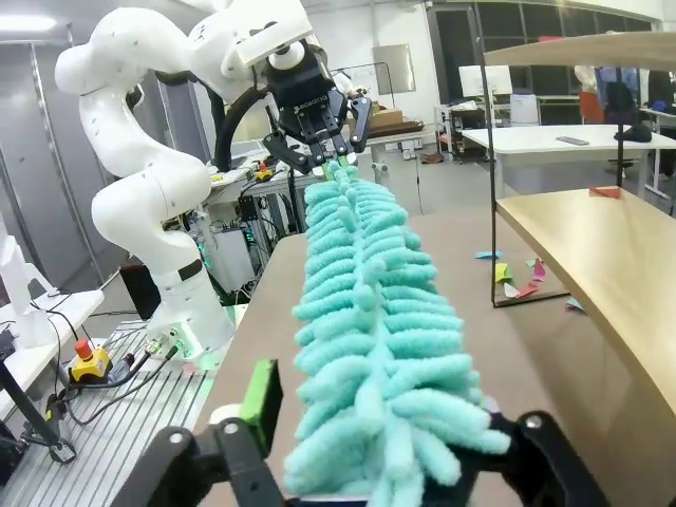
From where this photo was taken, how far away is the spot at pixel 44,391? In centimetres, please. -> Depth: 71.5 cm.
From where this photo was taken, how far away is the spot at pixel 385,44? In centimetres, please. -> Depth: 543.5 cm.
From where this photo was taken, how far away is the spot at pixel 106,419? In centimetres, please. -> Depth: 61.6 cm.
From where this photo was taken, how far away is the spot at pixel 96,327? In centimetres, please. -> Depth: 258.9 cm.
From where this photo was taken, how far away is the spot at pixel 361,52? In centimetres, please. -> Depth: 545.0 cm.
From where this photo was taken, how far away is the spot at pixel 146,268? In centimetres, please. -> Depth: 204.9 cm.
